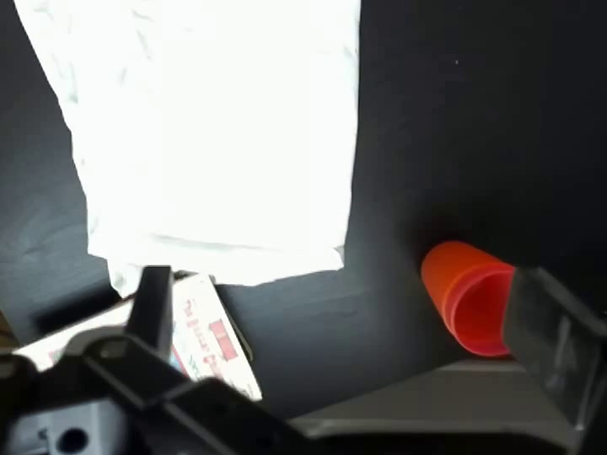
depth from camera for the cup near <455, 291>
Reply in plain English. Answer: Estimated at 21.4 inches.
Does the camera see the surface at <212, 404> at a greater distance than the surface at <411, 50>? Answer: No.
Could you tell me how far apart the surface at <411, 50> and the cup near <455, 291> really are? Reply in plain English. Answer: Looks like 8.2 inches.
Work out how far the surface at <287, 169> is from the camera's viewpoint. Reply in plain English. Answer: About 21.3 inches.
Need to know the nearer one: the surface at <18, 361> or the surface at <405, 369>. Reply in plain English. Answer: It looks like the surface at <18, 361> is nearer.
